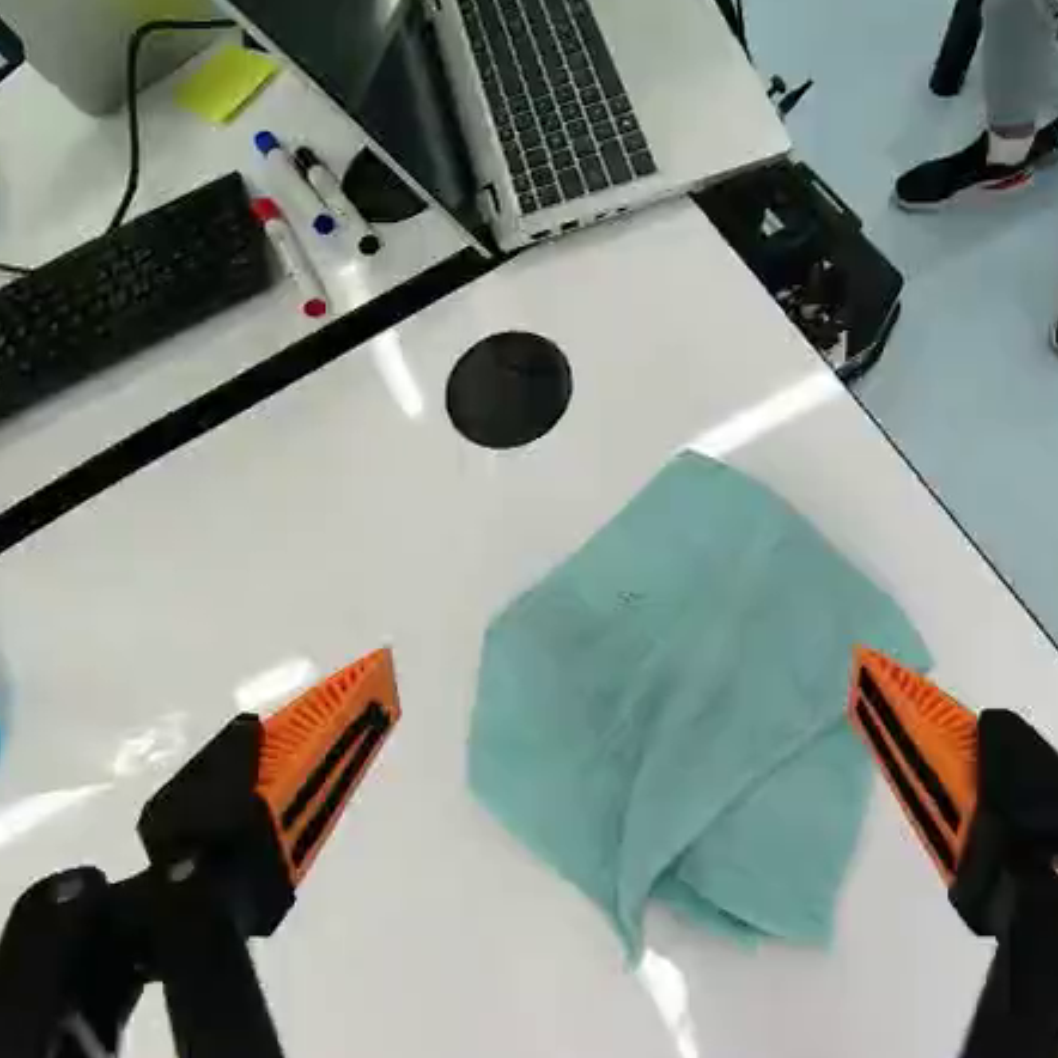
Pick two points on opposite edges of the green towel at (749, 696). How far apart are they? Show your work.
Real size ~ 22.9 cm
Opposite edges: (560, 873), (874, 581)
Apparent size = sqrt((874 - 560)**2 + (873 - 581)**2) = 429 px
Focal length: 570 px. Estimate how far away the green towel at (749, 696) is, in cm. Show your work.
Depth = focal length * real size / apparent size = 570 * 22.9 / 429 = 30.4 cm
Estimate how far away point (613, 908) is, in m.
0.299
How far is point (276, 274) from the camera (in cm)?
44.3
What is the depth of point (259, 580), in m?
0.381
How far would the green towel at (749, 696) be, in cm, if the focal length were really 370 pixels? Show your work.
Depth = focal length * real size / apparent size = 370 * 22.9 / 429 = 19.8 cm
